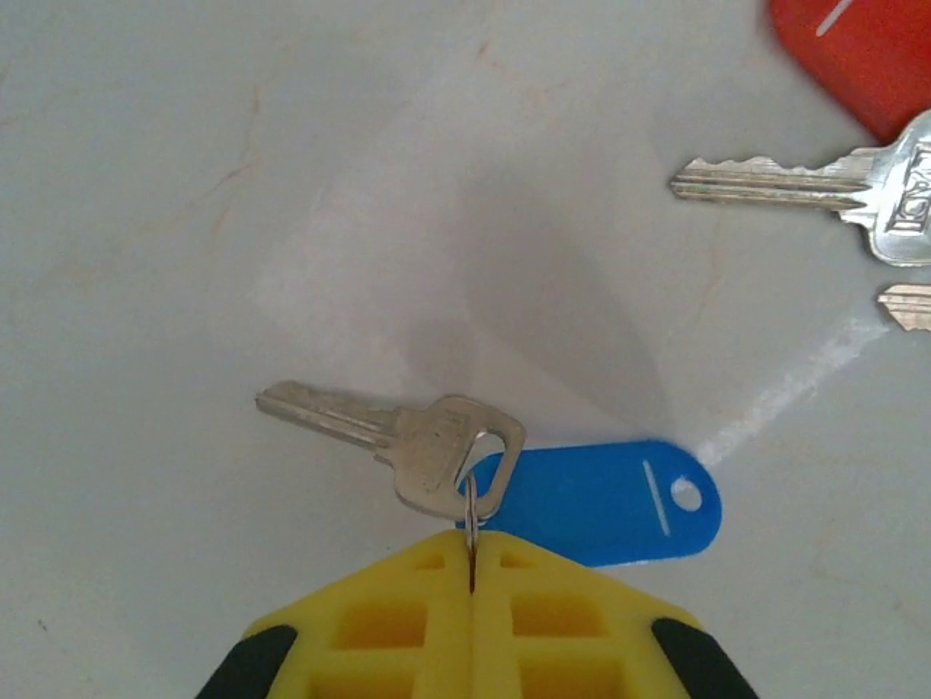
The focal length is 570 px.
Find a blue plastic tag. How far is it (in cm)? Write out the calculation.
Location: (594, 503)
Opposite edges: (497, 513), (719, 495)
Size in the image = sqrt((719 - 497)**2 + (513 - 495)**2) = 223 px
Real size ~ 4.2 cm
Depth = focal length * real size / size in the image = 570 * 4.2 / 223 = 10.7 cm
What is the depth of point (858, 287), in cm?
10.0
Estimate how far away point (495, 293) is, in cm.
10.7
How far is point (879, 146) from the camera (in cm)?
9.3
